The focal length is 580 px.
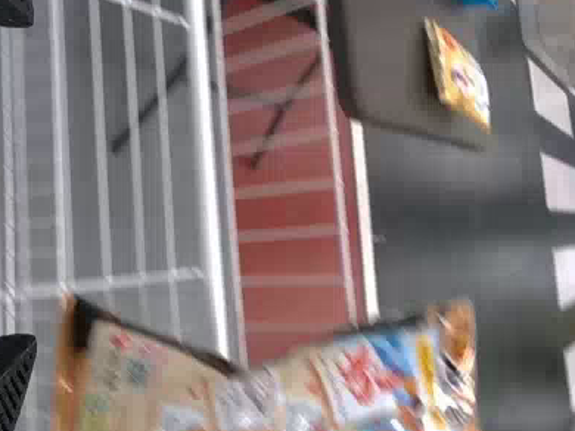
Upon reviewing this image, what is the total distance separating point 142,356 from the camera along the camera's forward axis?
10.25 inches

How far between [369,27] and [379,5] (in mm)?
74

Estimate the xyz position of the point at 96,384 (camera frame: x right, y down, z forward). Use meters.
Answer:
(-0.083, 0.074, 0.256)

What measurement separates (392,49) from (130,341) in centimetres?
93.8

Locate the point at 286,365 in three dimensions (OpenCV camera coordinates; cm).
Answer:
(-0.1, 6.5, 25.9)

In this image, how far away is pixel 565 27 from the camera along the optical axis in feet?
17.576

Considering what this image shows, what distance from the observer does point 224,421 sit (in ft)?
0.794

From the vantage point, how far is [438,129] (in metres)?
1.224

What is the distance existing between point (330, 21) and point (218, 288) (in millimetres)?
726

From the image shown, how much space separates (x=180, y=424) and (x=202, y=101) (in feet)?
0.693

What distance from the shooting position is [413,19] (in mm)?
1182

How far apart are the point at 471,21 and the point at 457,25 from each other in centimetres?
12.4

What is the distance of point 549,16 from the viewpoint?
5368 mm

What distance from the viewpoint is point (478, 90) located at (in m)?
1.264

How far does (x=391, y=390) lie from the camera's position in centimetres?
26.1

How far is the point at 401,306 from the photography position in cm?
286.5

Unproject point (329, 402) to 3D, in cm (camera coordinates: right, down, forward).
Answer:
(1.8, 7.9, 25.2)
